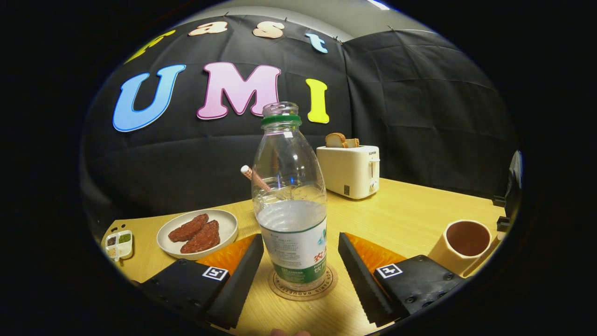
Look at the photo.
Query: The spot at [241, 234] is how far from the camera? Use cm. Round it.
Result: 27 cm
Query: How far off is the spot at [223, 100] from whoever took this picture? Use cm. Round it.
Result: 43 cm
Query: Of the spot at [308, 110] and the spot at [196, 239], which lies nearer to the camera?
Result: the spot at [196, 239]
Query: Let me know whether the spot at [182, 181] is farther from the camera than 60 cm. Yes or no?
Result: no
Query: What depth does the camera see the spot at [312, 208] at? Use cm. Round it.
Result: 11 cm
Query: The spot at [223, 100] is how far from the spot at [308, 110]? Use cm. Round it.
Result: 41 cm
Query: Quick check: how far is the spot at [241, 234] from the spot at [196, 239]? Use cm. Round it.
Result: 10 cm
Query: camera to the spot at [376, 126] distance pls
Use cm. Round it.
Result: 90 cm
